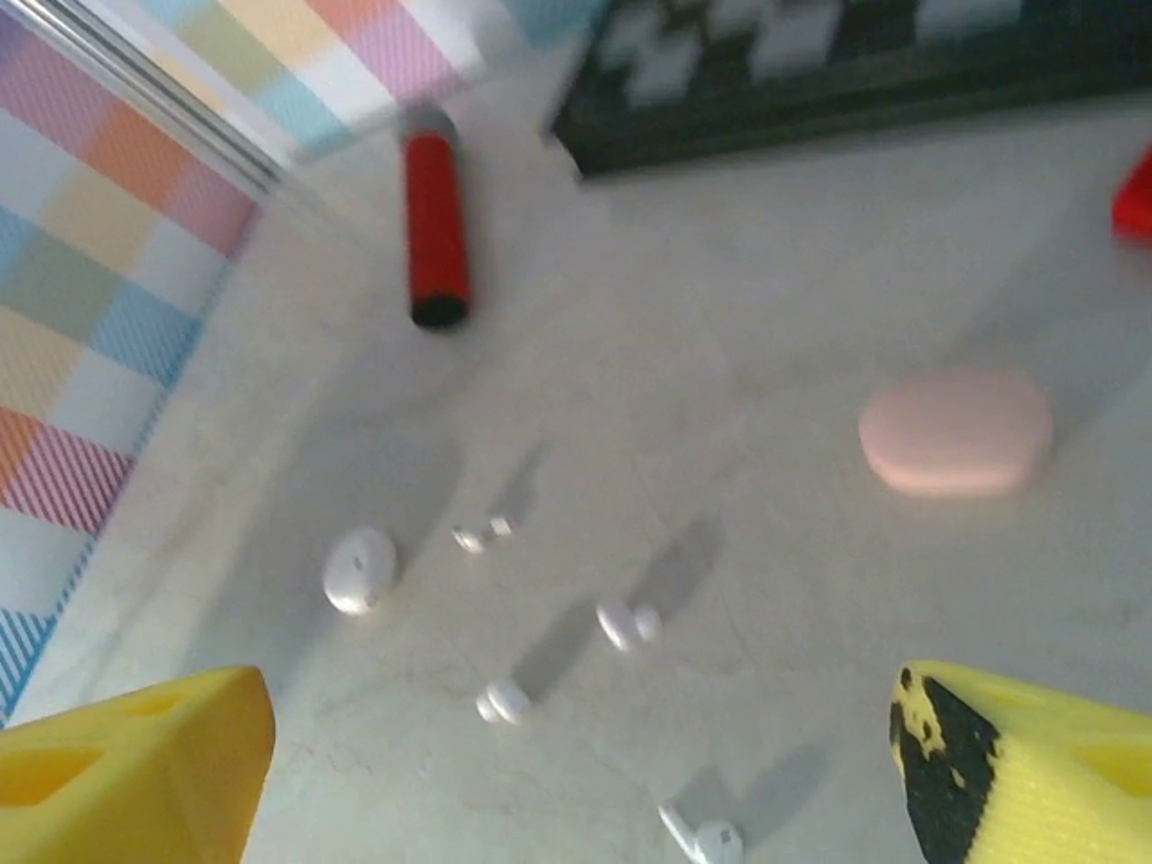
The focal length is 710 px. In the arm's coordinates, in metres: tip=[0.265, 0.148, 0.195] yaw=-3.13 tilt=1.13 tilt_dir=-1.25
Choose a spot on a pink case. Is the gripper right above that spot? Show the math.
Pink case: pixel (954, 432)
Where the gripper would land: (896, 812)
Error right in the image ~ 0.052 m
Error up in the image ~ 0.108 m
Image right, in the arm's axes = (cos(yaw), sin(yaw)) = (cos(-3.13), sin(-3.13)) = (-1.000, -0.012)
Image up, in the arm's axes = (-sin(yaw), cos(yaw)) = (0.012, -1.000)
Move = error right * image right + error up * image up = 0.052 * (-1.000, -0.012) + 0.108 * (0.012, -1.000) = (-0.051, -0.109) m
Goal = tip + move = (0.265, 0.148) + (-0.051, -0.109) = (0.214, 0.039) m
Distance to move = sqrt((-0.051)**2 + (-0.109)**2) = 0.120 m
Lined up (within 0.02 m)? 0.120 >= 0.02, so no
